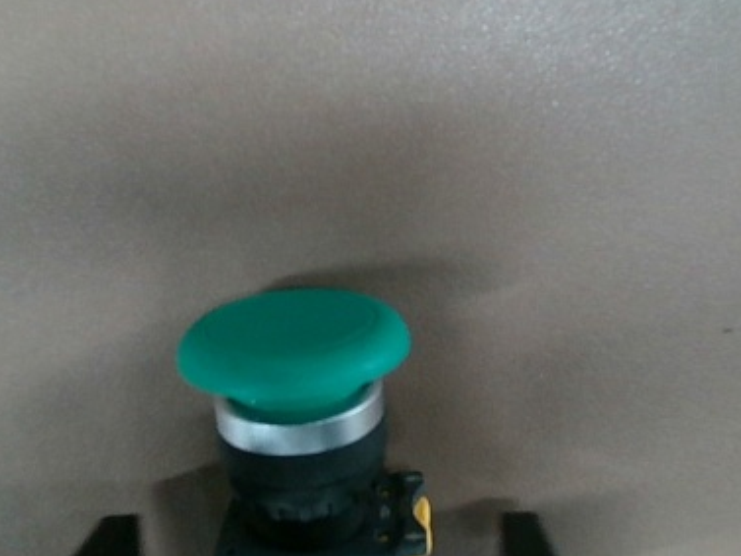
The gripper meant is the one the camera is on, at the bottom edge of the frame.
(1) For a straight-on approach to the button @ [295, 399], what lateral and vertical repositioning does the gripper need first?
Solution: 1 millimetre left, then 43 millimetres up.
